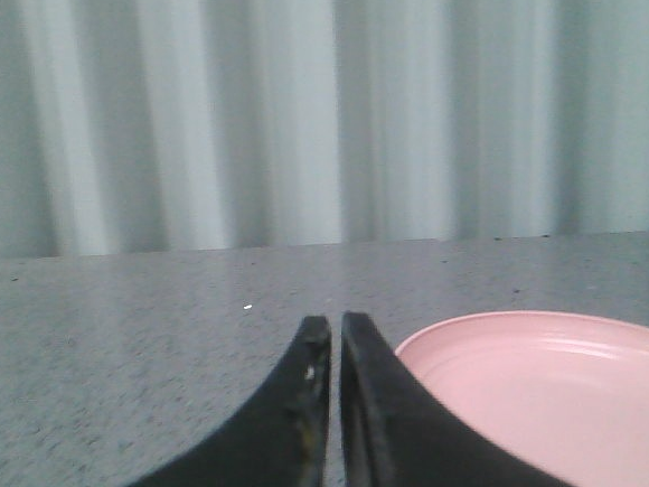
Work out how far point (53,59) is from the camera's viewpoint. 64.7 centimetres
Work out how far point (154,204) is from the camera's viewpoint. 71.7 centimetres
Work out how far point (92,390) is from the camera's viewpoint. 37.6 centimetres
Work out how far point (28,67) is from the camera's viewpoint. 66.4 centimetres
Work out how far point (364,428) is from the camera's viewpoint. 7.6 centimetres
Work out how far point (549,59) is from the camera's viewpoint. 66.5 centimetres
